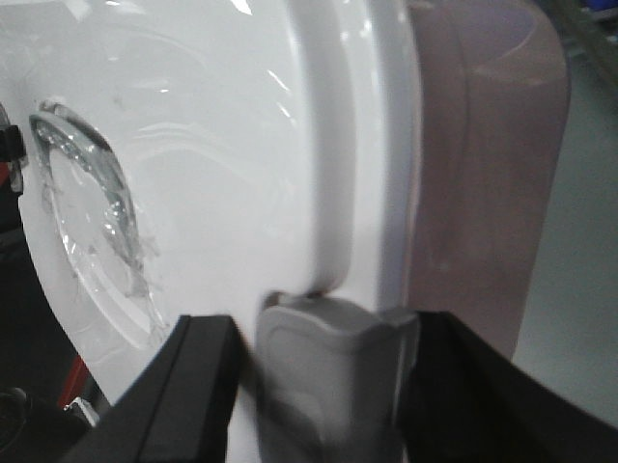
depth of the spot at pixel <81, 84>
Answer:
15.2 cm
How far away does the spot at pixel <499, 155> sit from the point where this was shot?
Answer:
11.0 cm
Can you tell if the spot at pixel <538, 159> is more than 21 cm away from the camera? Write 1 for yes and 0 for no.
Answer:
0
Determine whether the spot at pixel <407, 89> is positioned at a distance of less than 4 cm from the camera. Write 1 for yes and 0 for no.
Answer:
0
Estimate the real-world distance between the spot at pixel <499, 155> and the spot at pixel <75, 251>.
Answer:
20.8 cm
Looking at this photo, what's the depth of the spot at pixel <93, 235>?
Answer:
19.8 cm
